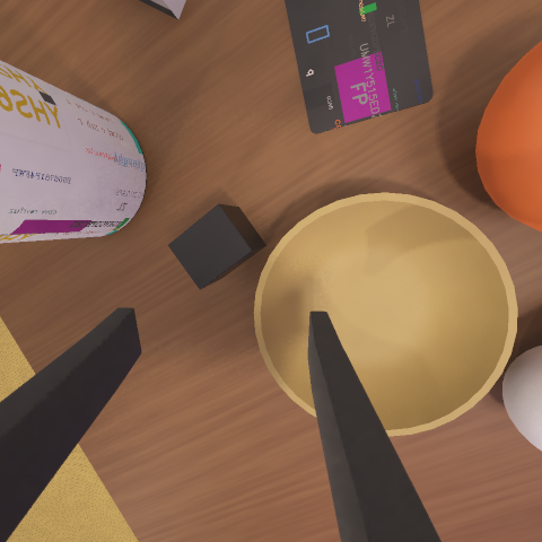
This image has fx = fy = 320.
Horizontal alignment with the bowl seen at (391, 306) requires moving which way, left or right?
right
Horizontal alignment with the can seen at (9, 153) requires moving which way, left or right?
left
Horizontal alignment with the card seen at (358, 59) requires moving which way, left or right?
right
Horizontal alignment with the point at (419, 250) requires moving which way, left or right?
right
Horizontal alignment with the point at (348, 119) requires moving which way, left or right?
right
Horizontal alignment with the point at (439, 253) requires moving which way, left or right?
right
